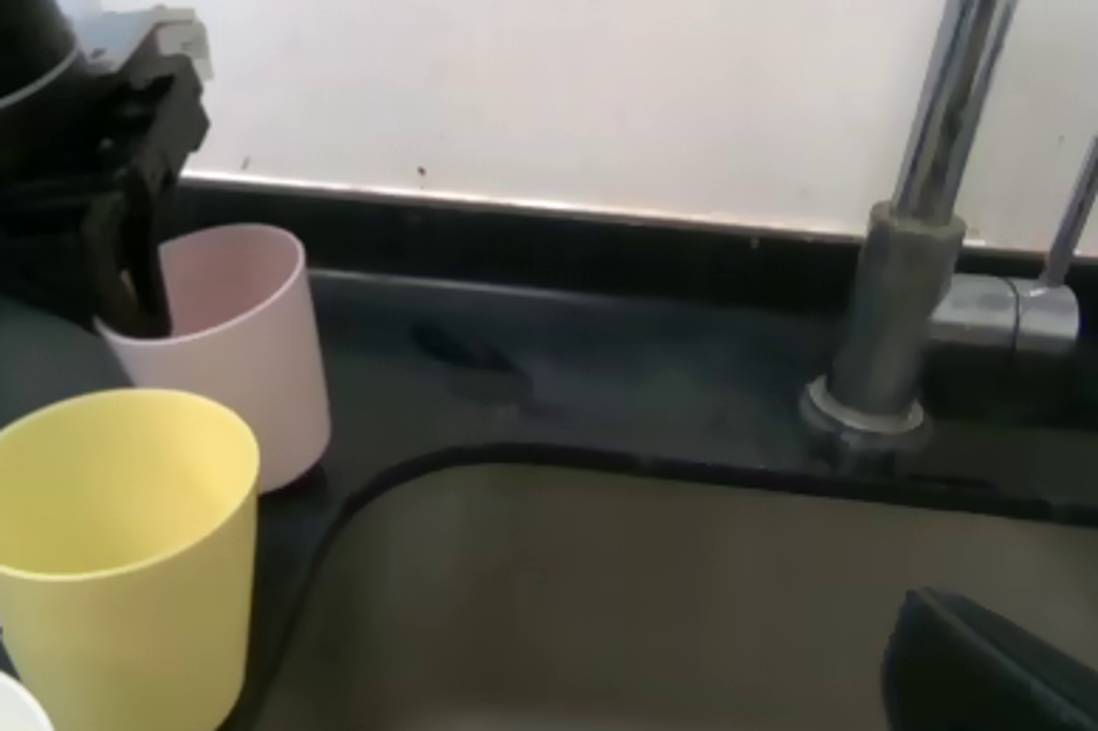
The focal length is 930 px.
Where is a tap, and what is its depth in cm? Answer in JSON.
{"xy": [859, 399], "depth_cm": 39.8}
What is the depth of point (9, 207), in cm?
26.6
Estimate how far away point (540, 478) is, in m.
0.39
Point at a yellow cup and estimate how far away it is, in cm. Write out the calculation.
Pixel: (100, 498)
Opposite edges: (64, 401), (215, 727)
Apparent size = √((215 - 64)² + (727 - 401)²) = 359 px
Actual size ≈ 10.0 cm
Distance = focal length · actual size / apparent size = 930 · 10.0 / 359 = 25.9 cm
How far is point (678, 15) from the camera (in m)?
0.45
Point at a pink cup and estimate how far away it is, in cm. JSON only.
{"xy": [238, 357], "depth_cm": 31.1}
